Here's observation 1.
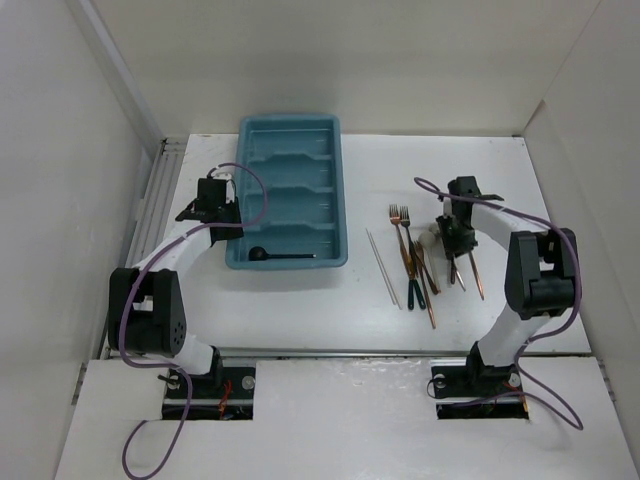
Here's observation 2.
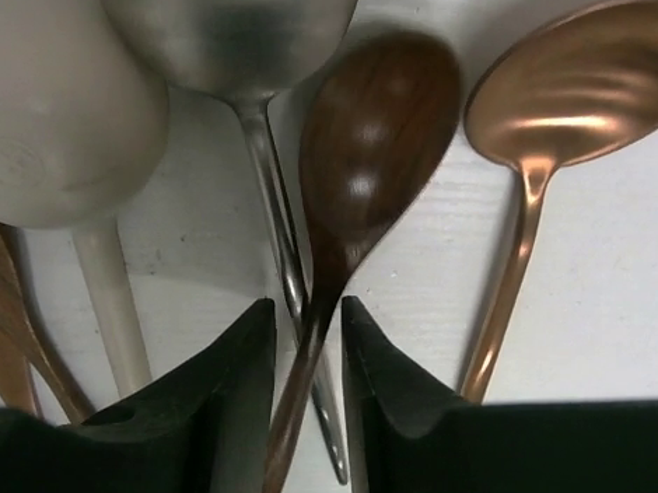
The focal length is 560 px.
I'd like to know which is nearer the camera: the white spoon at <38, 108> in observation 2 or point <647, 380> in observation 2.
white spoon at <38, 108> in observation 2
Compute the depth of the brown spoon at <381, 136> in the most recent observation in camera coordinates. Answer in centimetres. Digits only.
11.0
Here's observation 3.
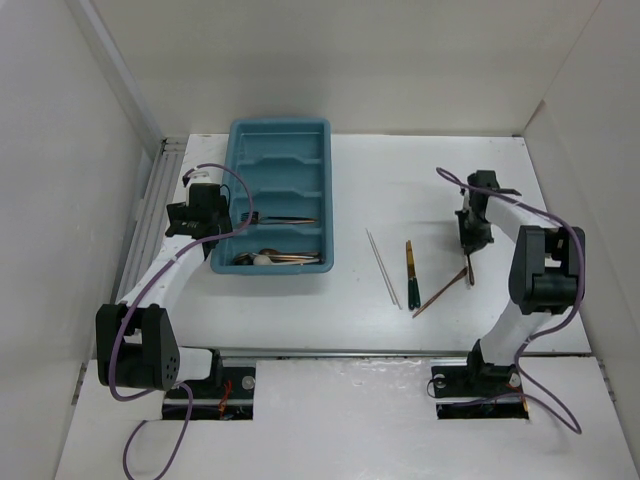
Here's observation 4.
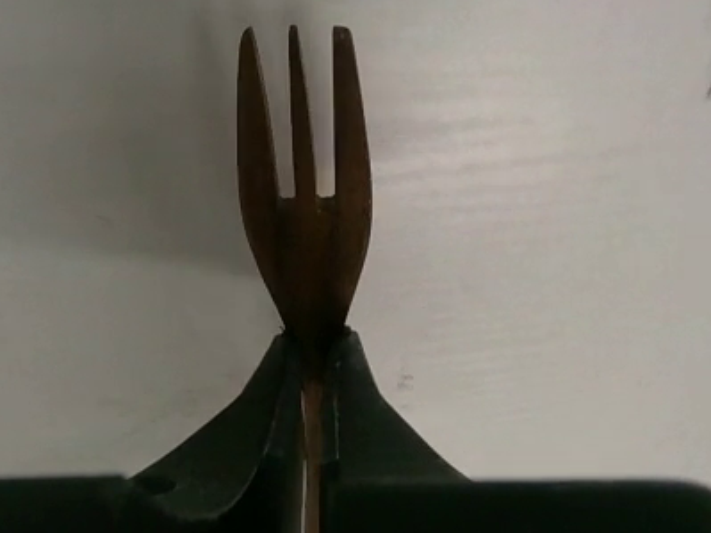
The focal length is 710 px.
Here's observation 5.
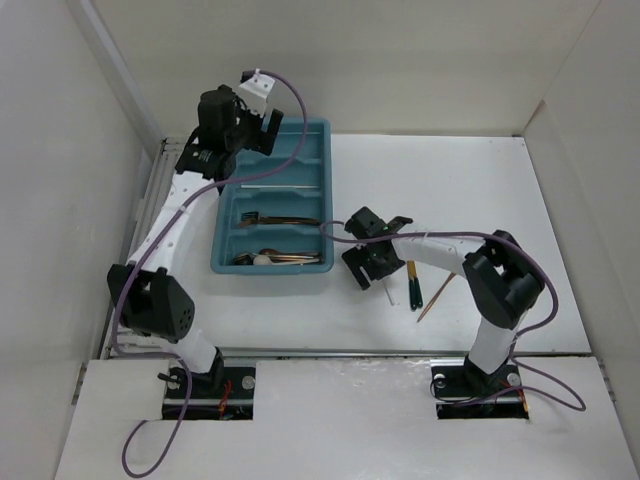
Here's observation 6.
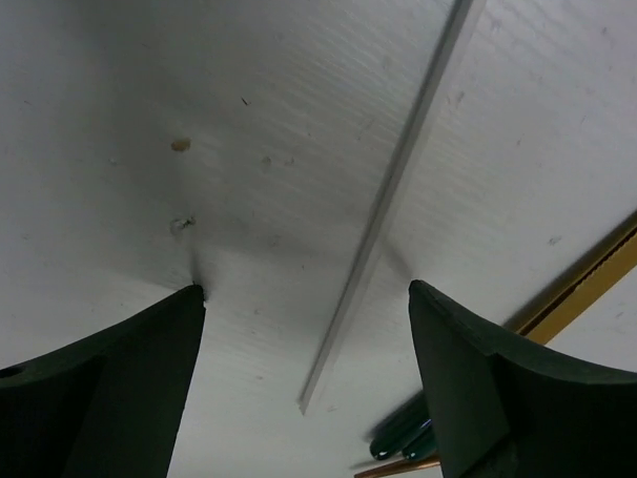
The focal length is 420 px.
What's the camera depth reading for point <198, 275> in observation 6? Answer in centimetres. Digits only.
14.7
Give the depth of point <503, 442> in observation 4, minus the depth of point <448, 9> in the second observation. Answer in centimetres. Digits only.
9.3
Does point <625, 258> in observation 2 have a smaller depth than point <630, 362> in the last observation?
yes
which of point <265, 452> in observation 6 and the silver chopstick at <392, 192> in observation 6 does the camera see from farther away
point <265, 452> in observation 6
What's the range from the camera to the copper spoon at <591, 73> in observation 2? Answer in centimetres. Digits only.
11.1
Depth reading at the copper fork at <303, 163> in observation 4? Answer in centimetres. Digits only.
12.8
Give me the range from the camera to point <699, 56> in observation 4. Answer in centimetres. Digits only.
13.8
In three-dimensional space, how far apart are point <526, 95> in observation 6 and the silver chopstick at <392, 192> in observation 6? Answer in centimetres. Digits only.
4.6
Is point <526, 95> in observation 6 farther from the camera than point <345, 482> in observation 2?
no
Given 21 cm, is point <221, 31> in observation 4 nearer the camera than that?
yes
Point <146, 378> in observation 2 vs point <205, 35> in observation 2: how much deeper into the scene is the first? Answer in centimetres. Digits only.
7.8
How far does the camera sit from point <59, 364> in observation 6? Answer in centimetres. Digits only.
7.9
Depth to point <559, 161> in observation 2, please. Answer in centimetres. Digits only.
12.9
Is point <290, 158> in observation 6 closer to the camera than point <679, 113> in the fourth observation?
yes
